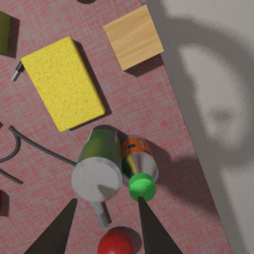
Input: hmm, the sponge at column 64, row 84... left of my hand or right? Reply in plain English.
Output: To reach the sponge at column 64, row 84, the hand has to go left.
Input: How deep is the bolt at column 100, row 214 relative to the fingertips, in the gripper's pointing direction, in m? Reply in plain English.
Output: For the fingertips to be even with the bolt at column 100, row 214, the arm must advance 0.156m.
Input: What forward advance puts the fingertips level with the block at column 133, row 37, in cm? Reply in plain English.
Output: The approach depth from the fingertips to the block at column 133, row 37 is about 11.3cm.
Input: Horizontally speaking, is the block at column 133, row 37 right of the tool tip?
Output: Yes
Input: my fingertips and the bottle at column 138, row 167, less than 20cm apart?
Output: Yes
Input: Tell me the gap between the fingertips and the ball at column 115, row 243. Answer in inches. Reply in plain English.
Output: The ball at column 115, row 243 lies roughly 8.4in from the fingertips.
